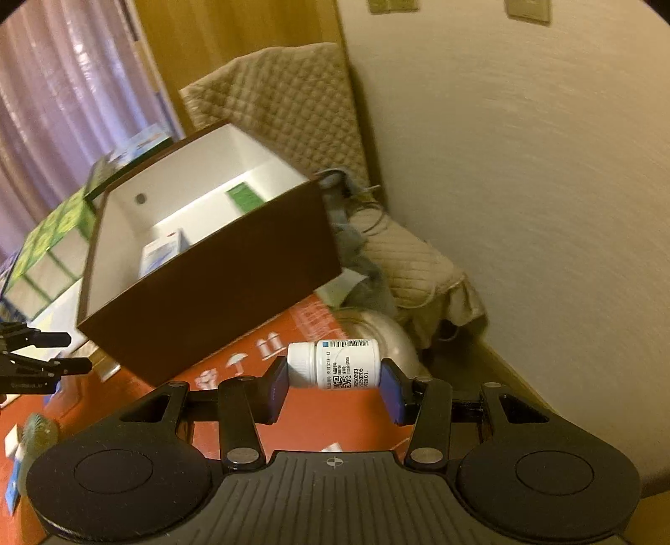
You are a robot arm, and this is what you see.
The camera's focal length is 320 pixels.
In distance from the camera, the small white pill bottle compared with the quilted tan cover at (289, 97) is closer.
The small white pill bottle is the target; the vertical direction the quilted tan cover at (289, 97) needs to travel in the image is down.
